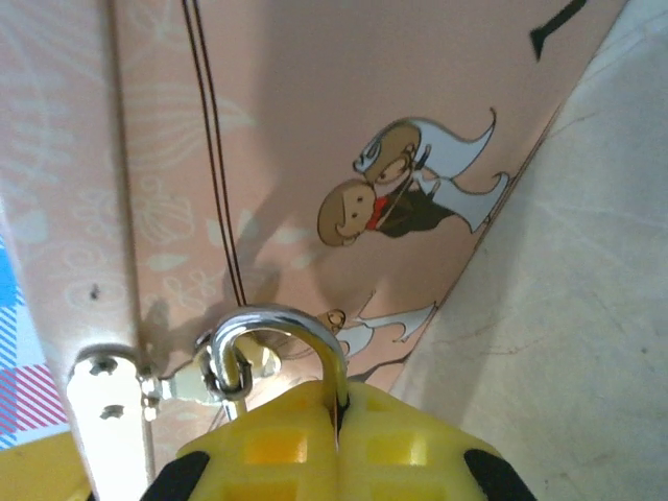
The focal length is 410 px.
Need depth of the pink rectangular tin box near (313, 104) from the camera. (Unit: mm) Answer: around 55mm
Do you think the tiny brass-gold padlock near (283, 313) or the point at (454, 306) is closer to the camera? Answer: the tiny brass-gold padlock near (283, 313)
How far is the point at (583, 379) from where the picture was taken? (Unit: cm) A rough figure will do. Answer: around 7cm
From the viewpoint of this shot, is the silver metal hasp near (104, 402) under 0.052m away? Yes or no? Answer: no
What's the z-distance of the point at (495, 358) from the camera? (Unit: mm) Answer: around 90mm
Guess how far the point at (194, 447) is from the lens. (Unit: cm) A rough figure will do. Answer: around 7cm
